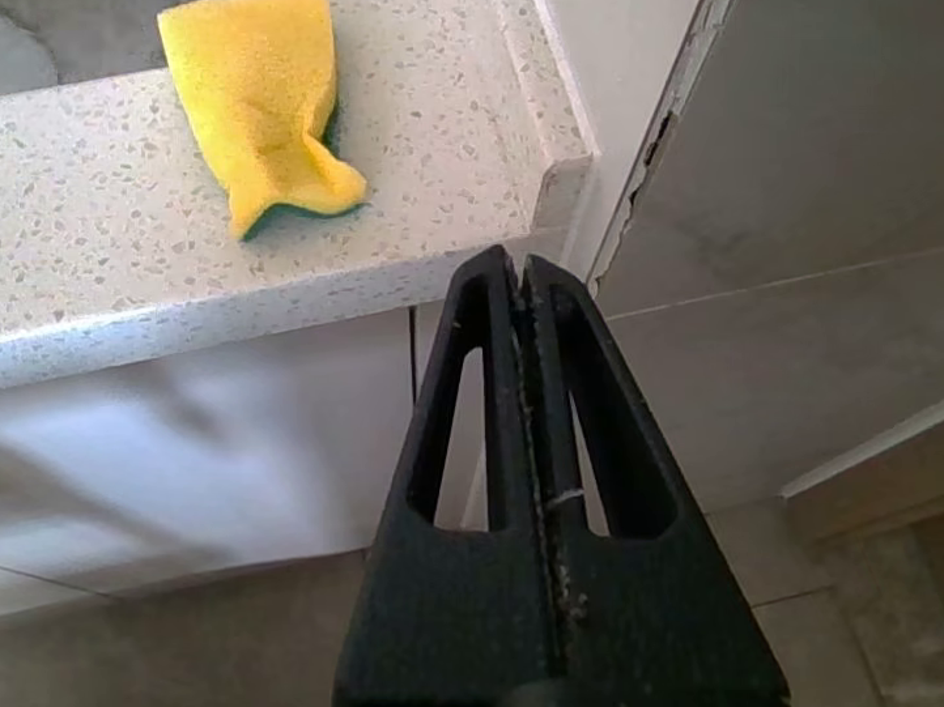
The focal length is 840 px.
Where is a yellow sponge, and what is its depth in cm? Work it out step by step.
Location: (251, 39)
Edges: (191, 126), (335, 89)
Span in the image = sqrt((335 - 191)^2 + (126 - 89)^2) = 149 px
Real span: about 4.9 cm
Depth = focal length * real span / span in the image = 840 * 4.9 / 149 = 27.6 cm
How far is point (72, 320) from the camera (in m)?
0.256
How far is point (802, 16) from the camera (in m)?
0.192
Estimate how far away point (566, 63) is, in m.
0.276
